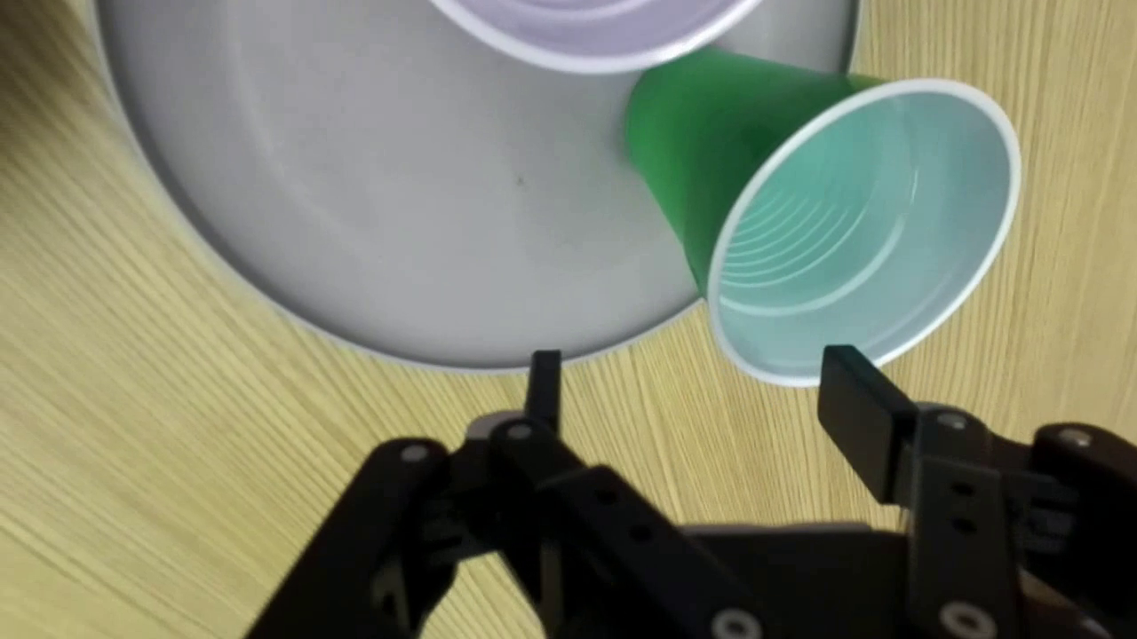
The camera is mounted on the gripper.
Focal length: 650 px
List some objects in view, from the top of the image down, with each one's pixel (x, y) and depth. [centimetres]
gray round plate: [401, 185], 25.8 cm
green plastic cup: [808, 210], 24.3 cm

